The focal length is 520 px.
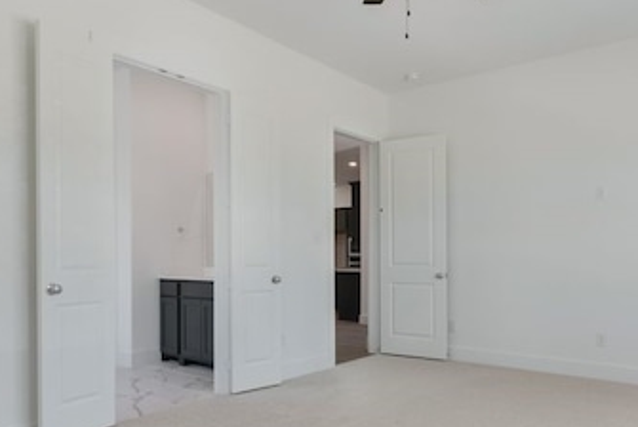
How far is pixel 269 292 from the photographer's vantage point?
462 centimetres

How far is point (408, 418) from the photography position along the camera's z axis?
3.43 m

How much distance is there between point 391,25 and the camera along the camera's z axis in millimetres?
4322

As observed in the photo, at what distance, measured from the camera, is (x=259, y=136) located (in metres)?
4.69

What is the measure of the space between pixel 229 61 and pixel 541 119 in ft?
9.64

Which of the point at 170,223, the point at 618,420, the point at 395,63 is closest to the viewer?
the point at 618,420

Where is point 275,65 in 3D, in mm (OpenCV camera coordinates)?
(-347, -1333, 4950)

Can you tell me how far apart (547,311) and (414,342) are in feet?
4.95

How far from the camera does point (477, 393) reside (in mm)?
3980

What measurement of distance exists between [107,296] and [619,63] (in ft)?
14.9

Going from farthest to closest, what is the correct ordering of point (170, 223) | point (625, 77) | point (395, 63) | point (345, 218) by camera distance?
point (345, 218) → point (170, 223) → point (395, 63) → point (625, 77)

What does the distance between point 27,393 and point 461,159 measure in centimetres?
425

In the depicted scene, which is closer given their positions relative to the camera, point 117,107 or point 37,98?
point 37,98

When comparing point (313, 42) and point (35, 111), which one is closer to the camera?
point (35, 111)

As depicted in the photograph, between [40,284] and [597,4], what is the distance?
423 centimetres

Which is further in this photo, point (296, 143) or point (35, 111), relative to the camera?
point (296, 143)

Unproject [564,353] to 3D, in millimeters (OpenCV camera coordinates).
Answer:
(2350, 1332, 4542)

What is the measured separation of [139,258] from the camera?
231 inches

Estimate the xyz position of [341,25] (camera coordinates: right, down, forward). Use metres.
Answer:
(0.23, -1.54, 4.41)

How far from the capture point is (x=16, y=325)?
3268 mm

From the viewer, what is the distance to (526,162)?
496cm

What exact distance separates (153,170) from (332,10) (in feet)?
9.66

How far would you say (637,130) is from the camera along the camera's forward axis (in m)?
4.24
